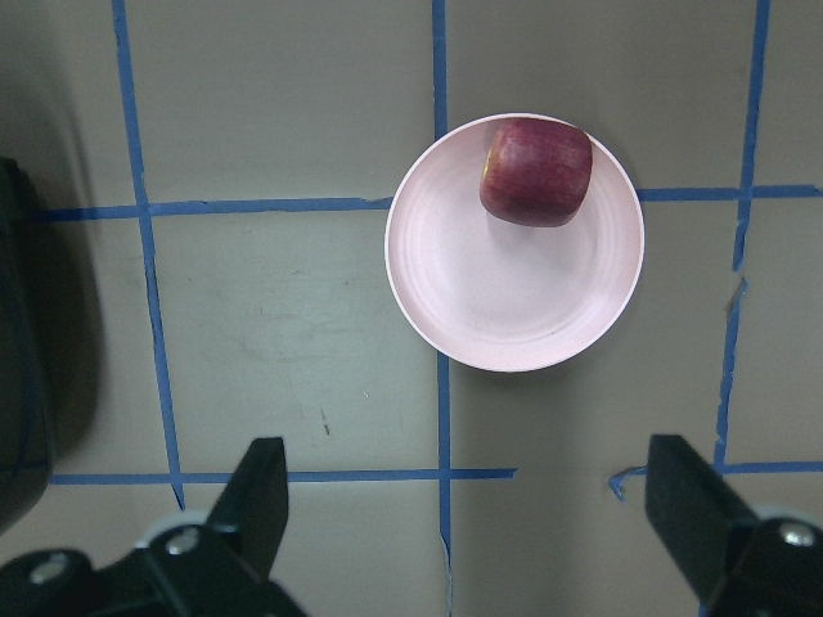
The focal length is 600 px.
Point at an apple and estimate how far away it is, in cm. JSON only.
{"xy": [535, 172], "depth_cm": 39.4}
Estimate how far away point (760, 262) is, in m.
0.49
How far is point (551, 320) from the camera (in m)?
0.49
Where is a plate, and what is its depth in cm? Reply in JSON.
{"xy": [515, 296], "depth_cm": 48.9}
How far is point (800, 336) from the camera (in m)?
0.50
